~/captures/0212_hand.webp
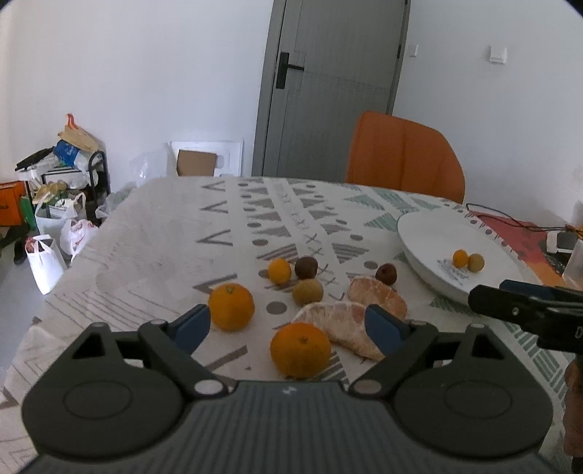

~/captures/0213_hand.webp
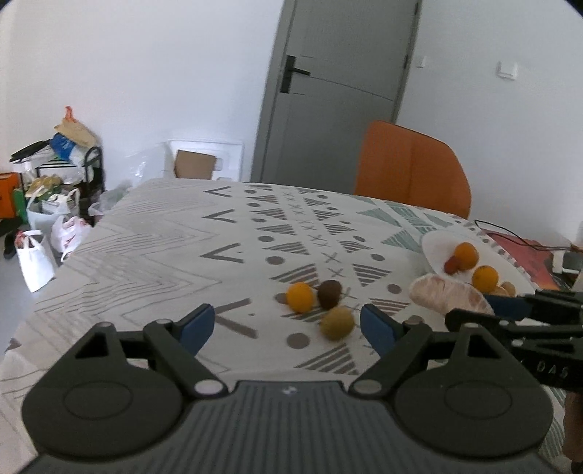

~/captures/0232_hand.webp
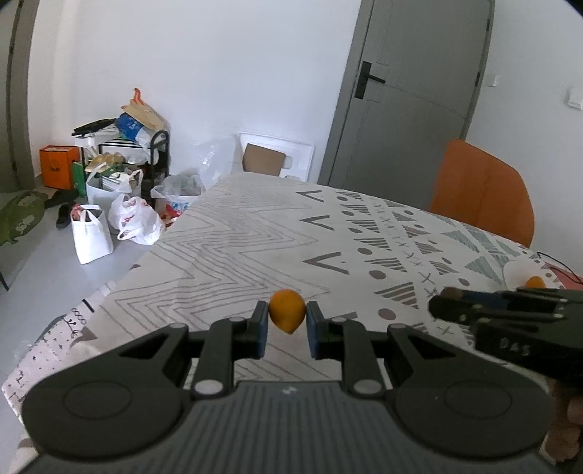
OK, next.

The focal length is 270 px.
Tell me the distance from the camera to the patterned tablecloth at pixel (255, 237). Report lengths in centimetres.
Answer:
29.0 cm
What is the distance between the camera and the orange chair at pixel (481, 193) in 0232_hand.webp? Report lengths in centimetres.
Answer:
69.7 cm
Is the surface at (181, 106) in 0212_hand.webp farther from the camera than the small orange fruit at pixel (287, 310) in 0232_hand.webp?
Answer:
yep
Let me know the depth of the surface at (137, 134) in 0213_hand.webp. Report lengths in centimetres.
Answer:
138.2 cm
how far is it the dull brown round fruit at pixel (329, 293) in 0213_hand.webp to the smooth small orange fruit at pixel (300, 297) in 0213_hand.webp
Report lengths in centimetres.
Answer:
2.9 cm
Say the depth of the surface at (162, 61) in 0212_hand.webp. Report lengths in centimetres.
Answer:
121.1 cm
